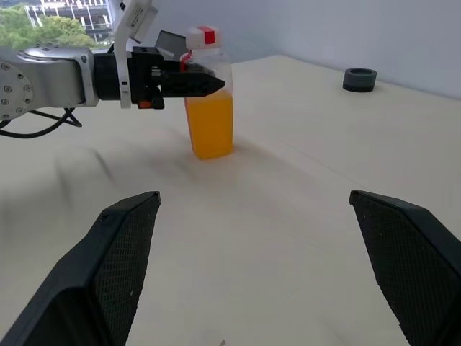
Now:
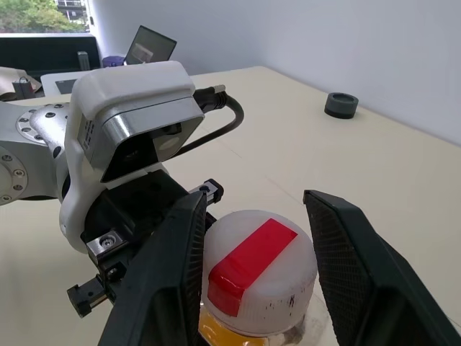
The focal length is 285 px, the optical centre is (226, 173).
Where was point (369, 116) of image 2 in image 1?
[390, 88]
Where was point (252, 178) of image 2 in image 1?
[275, 141]
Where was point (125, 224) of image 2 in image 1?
moved
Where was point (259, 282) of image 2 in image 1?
moved
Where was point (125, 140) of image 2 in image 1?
moved
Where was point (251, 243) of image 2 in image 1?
moved
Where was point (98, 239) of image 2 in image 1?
moved
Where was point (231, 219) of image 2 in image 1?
moved
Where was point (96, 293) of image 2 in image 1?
moved
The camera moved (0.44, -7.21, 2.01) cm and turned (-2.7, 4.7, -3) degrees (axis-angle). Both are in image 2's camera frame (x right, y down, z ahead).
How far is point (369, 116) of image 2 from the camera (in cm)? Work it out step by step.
Match in image 1: (390, 88)
Lens distortion: small
Without the rotation = (390, 88) rotated by (2.7, -4.7, 3) degrees = (367, 85)
Shift in y = 85 − 116 = -31 px
Pixels from centre = 85 − 173 = -88 px
Depth = (focal length × move down − pixels from centre × move ahead) ÷ shift = (285 × (-7.21) − (-88) × 2.01) ÷ (-31) = (-2054.85 − (-176.88)) ÷ (-31) = -1877.97 ÷ (-31) = 60.6 cm
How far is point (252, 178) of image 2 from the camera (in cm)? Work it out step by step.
Match in image 1: (275, 141)
Lens distortion: small
Without the rotation = (275, 141) rotated by (2.7, -4.7, 3) degrees = (253, 130)
Shift in y = 130 − 178 = -48 px
Pixels from centre = 130 − 173 = -43 px
Depth = (focal length × move down − pixels from centre × move ahead) ÷ shift = (285 × (-7.21) − (-43) × 2.01) ÷ (-48) = (-2054.85 − (-86.43)) ÷ (-48) = -1968.42 ÷ (-48) = 41.0 cm
